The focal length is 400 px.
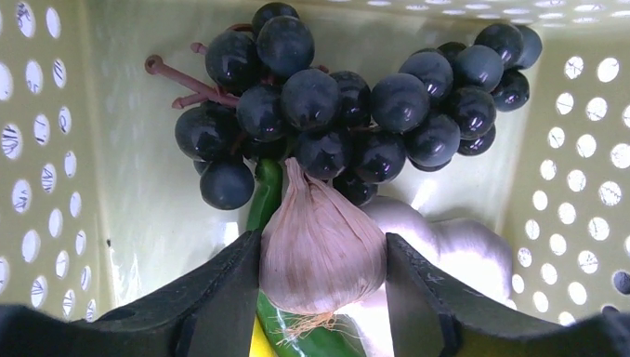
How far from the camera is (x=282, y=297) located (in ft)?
0.41

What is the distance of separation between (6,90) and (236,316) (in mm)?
81

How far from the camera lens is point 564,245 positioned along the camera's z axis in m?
0.17

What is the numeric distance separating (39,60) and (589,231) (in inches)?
7.96

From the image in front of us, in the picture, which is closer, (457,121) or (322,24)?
(457,121)

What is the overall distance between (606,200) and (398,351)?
0.340ft

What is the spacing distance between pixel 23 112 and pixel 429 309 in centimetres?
11.5

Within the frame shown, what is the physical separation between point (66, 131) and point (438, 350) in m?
0.13

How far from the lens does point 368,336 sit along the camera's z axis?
0.17 metres

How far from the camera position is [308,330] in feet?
0.54

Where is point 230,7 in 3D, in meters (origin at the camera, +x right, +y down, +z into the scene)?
(-0.031, -0.063, 0.150)

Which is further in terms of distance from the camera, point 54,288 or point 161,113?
point 161,113

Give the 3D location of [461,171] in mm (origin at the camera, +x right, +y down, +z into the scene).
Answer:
(71, -3, 193)

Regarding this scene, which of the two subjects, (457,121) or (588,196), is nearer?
(457,121)

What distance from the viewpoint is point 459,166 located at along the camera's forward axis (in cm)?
19.2

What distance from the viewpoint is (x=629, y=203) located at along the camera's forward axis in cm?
14.1

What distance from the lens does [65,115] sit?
13.4cm

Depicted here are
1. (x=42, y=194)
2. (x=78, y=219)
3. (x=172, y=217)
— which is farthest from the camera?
(x=172, y=217)

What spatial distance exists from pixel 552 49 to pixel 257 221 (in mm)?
145

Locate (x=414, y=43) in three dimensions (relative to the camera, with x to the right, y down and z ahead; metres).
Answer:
(0.042, -0.057, 0.168)

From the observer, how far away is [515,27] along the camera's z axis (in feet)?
0.50

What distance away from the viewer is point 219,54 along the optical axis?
126 millimetres

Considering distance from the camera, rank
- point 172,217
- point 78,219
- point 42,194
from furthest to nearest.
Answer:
point 172,217 → point 78,219 → point 42,194
